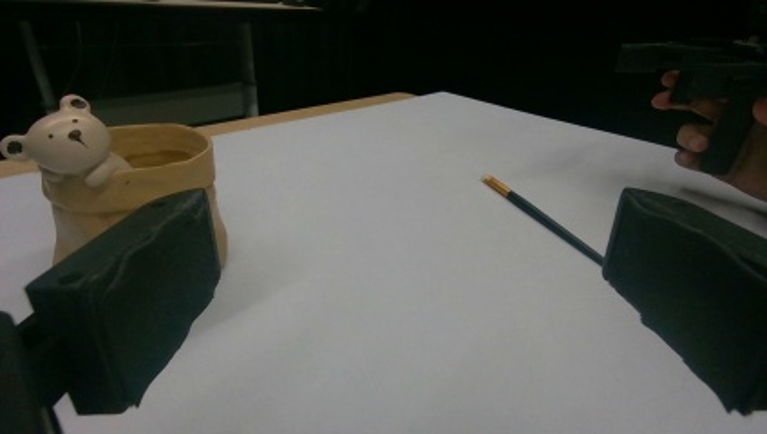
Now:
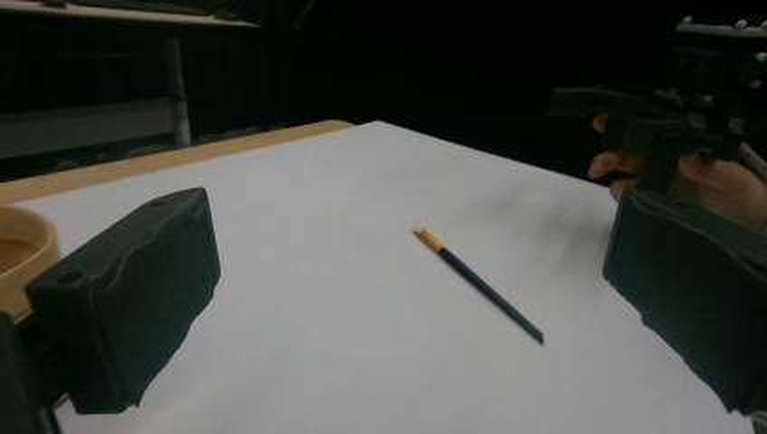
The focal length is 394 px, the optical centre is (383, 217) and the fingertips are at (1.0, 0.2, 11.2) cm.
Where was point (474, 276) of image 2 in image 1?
[543, 214]
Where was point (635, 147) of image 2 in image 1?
[703, 90]
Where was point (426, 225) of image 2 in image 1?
[494, 173]
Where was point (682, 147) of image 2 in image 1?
[757, 90]
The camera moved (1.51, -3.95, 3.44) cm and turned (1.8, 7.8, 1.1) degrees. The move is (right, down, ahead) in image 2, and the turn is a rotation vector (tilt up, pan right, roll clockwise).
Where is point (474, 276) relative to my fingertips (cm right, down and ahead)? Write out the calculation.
Match in image 1: (543, 214)
Lens distortion: small
Corrected for the turn = (543, 214) rotated by (-1.8, -7.8, -1.1) degrees = (483, 224)
Disparity in y = 224 - 276 = -52 px
Pixels from centre = 224 - 217 = 7 px
Depth = (focal length * move down - pixels from centre * move ahead) / disparity = (394 * (-3.95) - 7 * 3.44) / (-52) = (-1556.3 - 24.08) / (-52) = -1580.38 / (-52) = 30.4 cm
Right of the camera = (x - centre x) * depth / focal length = (474 - 383) * 30.4 / 394 = 7.0 cm
Down from the camera = (y - centre y) * depth / focal length = (276 - 217) * 30.4 / 394 = 4.6 cm
From the fingertips = (right, down, depth) - fingertips = (7.0, 4.6, 30.4) - (1.0, 0.2, 11.2) = (6.0, 4.4, 19.2) cm
Between the fingers? no
